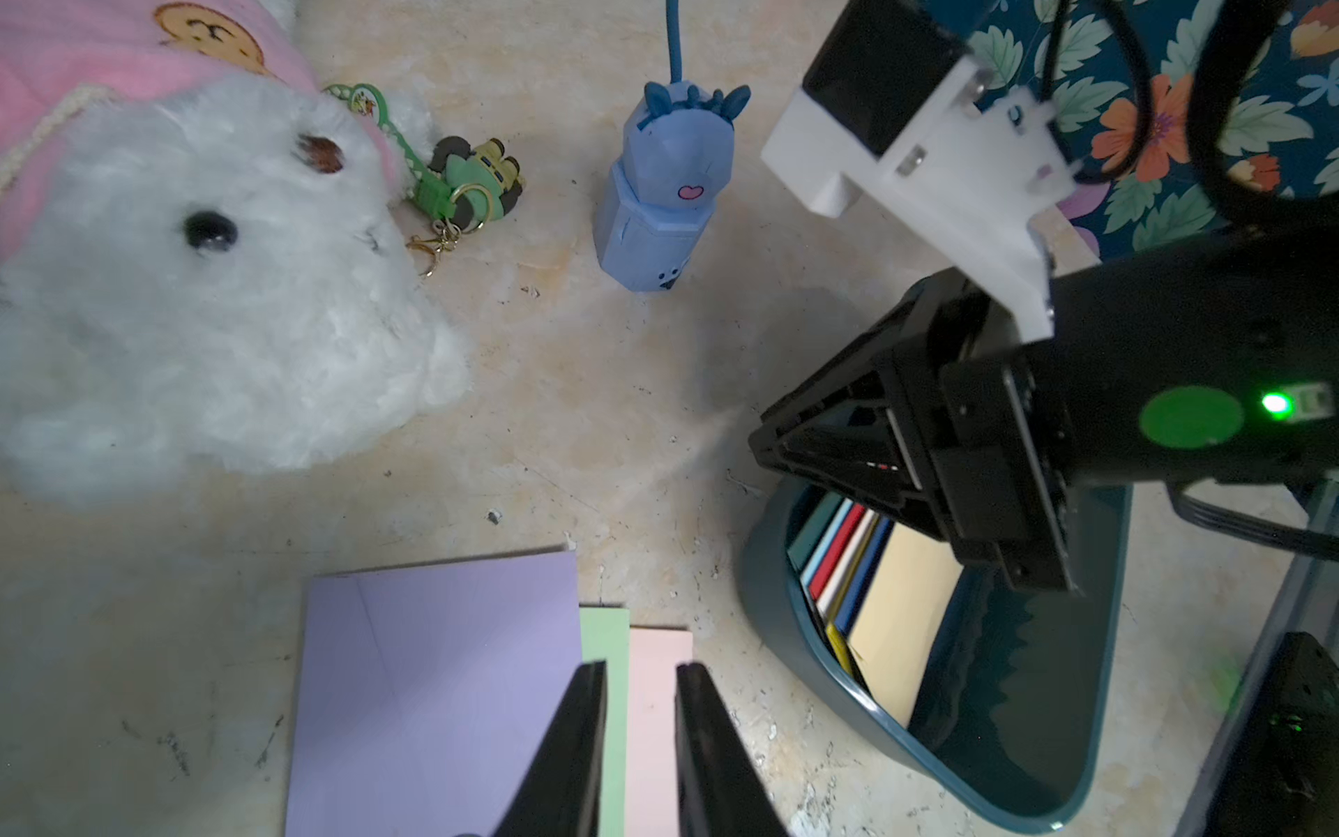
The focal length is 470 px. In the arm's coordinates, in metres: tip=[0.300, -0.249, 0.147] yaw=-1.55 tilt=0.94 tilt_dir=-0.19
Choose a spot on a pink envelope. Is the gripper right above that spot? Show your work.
Pink envelope: at (655, 695)
Spot straight below the gripper: (566, 670)
Offset right in the image ≈ 0.043 m
Offset up in the image ≈ -0.010 m
Image right, in the arm's axes = (cos(yaw), sin(yaw)) = (cos(-1.55), sin(-1.55)) = (0.021, -1.000)
Image up, in the arm's axes = (-sin(yaw), cos(yaw)) = (1.000, 0.021)
Move = offset right * image right + offset up * image up = 0.043 * (0.021, -1.000) + (-0.010) * (1.000, 0.021) = (-0.009, -0.043) m
Target = tip + move = (0.300, -0.249) + (-0.009, -0.043) = (0.291, -0.292) m
Length of the move = sqrt((-0.009)^2 + (-0.043)^2) = 0.044 m
Lined up (within 0.02 m)? 0.044 >= 0.02, so no
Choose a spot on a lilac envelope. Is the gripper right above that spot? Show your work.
Lilac envelope: at (434, 688)
Spot straight below the gripper: (566, 670)
Offset right in the image ≈ -0.054 m
Offset up in the image ≈ -0.006 m
Image right, in the arm's axes = (cos(yaw), sin(yaw)) = (cos(-1.55), sin(-1.55)) = (0.021, -1.000)
Image up, in the arm's axes = (-sin(yaw), cos(yaw)) = (1.000, 0.021)
Move = offset right * image right + offset up * image up = -0.054 * (0.021, -1.000) + (-0.006) * (1.000, 0.021) = (-0.007, 0.054) m
Target = tip + move = (0.300, -0.249) + (-0.007, 0.054) = (0.293, -0.195) m
Length of the move = sqrt((-0.007)^2 + 0.054^2) = 0.054 m
Lined up (within 0.02 m)? 0.054 >= 0.02, so no
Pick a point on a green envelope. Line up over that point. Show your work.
Green envelope: at (600, 641)
Spot straight below the gripper: (566, 670)
Offset right in the image ≈ 0.015 m
Offset up in the image ≈ 0.011 m
Image right, in the arm's axes = (cos(yaw), sin(yaw)) = (cos(-1.55), sin(-1.55)) = (0.021, -1.000)
Image up, in the arm's axes = (-sin(yaw), cos(yaw)) = (1.000, 0.021)
Move = offset right * image right + offset up * image up = 0.015 * (0.021, -1.000) + 0.011 * (1.000, 0.021) = (0.011, -0.015) m
Target = tip + move = (0.300, -0.249) + (0.011, -0.015) = (0.311, -0.264) m
Length of the move = sqrt(0.011^2 + (-0.015)^2) = 0.019 m
Lined up before moving (within 0.02 m)? 0.019 < 0.02, so yes
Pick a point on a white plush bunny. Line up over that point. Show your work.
White plush bunny: at (181, 291)
Spot straight below the gripper: (566, 670)
Offset right in the image ≈ -0.125 m
Offset up in the image ≈ 0.091 m
Image right, in the arm's axes = (cos(yaw), sin(yaw)) = (cos(-1.55), sin(-1.55)) = (0.021, -1.000)
Image up, in the arm's axes = (-sin(yaw), cos(yaw)) = (1.000, 0.021)
Move = offset right * image right + offset up * image up = -0.125 * (0.021, -1.000) + 0.091 * (1.000, 0.021) = (0.088, 0.127) m
Target = tip + move = (0.300, -0.249) + (0.088, 0.127) = (0.388, -0.122) m
Length of the move = sqrt(0.088^2 + 0.127^2) = 0.155 m
Lined up before moving (within 0.02 m)? 0.155 >= 0.02, so no
